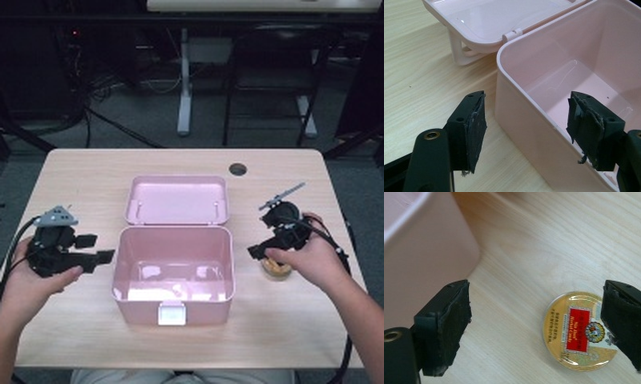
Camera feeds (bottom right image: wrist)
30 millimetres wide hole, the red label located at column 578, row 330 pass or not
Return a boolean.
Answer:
True
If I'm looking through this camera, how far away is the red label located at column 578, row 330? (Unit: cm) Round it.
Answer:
18
